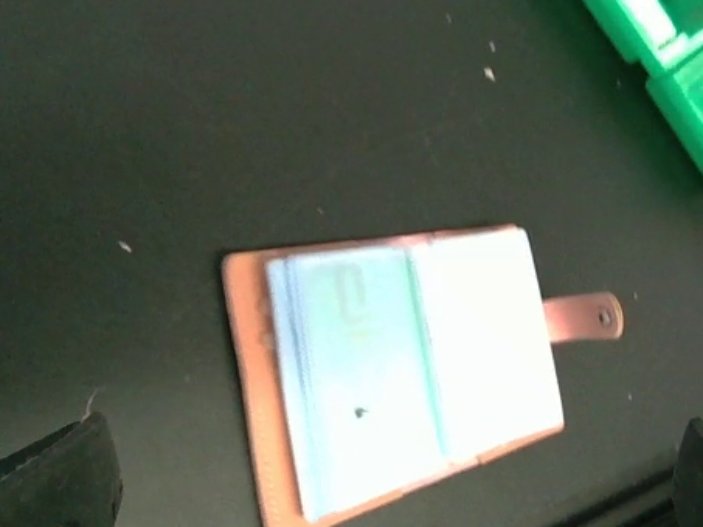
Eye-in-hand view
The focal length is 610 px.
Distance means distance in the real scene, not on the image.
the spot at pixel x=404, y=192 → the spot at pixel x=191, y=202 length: 9.7cm
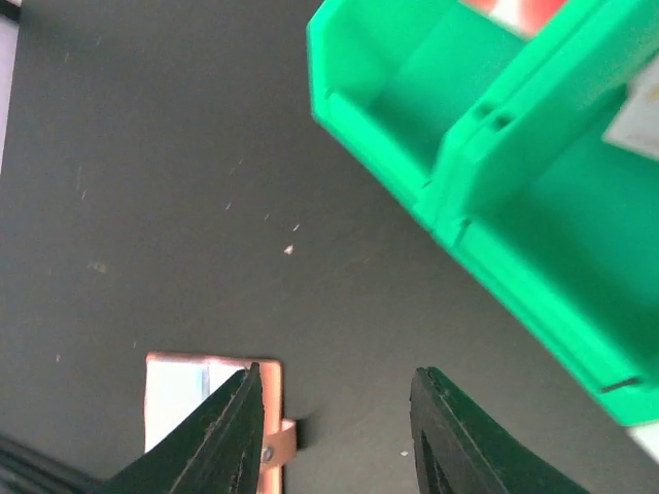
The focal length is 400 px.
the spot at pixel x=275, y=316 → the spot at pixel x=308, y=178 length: 10.9cm
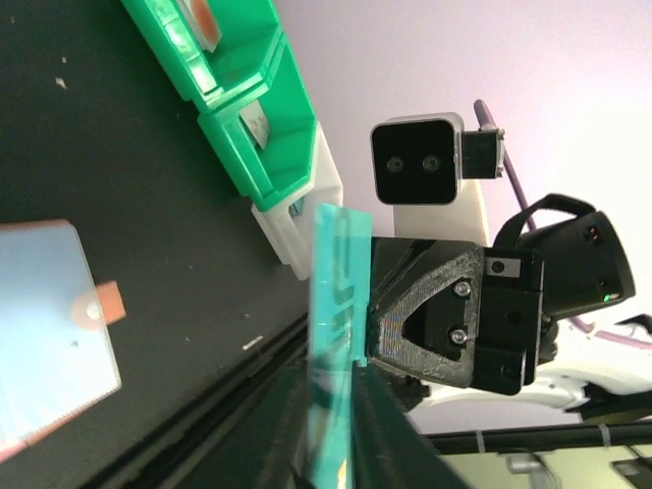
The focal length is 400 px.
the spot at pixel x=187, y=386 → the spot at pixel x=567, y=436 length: 69.1cm
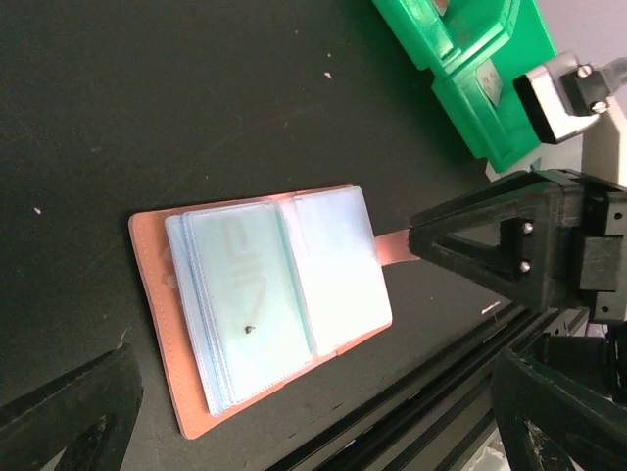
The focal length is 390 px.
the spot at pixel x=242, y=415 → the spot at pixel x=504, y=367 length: 14.4cm
